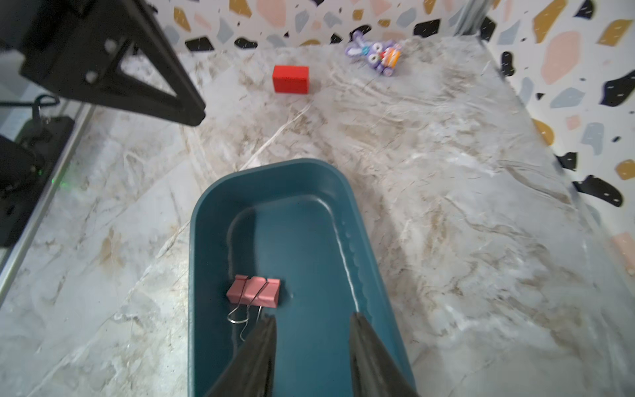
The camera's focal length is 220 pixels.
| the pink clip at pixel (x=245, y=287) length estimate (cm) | 5.3 |
